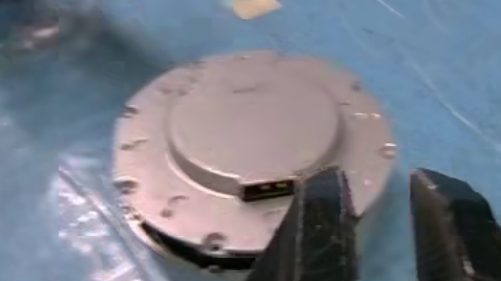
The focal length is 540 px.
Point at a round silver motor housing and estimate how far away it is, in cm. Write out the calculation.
Position in the image: (216, 141)
Edges: (126, 219), (379, 109)
Span in the image = √((379 - 126)² + (219 - 109)²) = 276 px
True span ≈ 9.1 cm
Depth = focal length × true span / span in the image = 540 × 9.1 / 276 = 17.8 cm
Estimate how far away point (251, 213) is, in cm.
16.0
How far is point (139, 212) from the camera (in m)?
0.165
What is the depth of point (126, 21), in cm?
30.4
